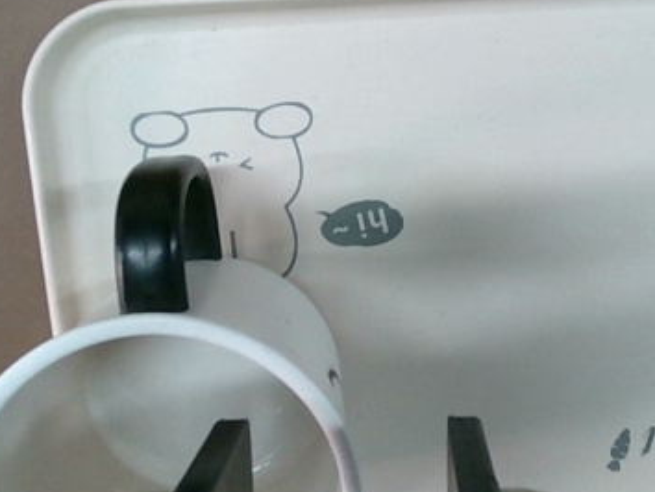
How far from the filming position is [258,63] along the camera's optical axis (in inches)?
9.29

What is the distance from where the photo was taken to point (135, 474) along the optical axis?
0.852 ft

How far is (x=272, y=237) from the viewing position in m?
0.25

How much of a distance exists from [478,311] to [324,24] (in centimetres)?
11.3

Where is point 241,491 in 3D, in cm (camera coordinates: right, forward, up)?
(-1.9, 16.6, -5.4)

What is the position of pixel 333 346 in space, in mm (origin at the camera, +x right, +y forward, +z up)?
(3, 241, -33)

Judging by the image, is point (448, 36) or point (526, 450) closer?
point (448, 36)

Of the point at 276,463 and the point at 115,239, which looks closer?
the point at 115,239

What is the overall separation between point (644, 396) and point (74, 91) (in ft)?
0.75

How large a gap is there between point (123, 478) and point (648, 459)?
0.19 meters

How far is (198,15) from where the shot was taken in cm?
23.2

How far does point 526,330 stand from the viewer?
257mm

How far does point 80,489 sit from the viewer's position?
226 mm

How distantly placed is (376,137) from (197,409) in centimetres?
11.2

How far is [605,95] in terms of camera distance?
0.24 metres

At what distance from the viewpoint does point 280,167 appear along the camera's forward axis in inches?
9.57

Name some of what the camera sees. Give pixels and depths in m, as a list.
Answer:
- cup (111,459): 0.254 m

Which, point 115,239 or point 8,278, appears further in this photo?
point 8,278
